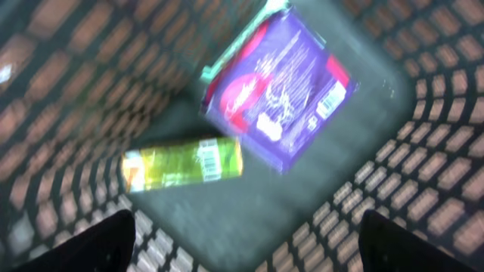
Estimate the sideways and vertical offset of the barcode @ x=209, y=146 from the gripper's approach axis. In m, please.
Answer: Move the gripper 0.036 metres to the left and 0.055 metres down.
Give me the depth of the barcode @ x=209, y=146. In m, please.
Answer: Roughly 0.265 metres from the viewpoint.
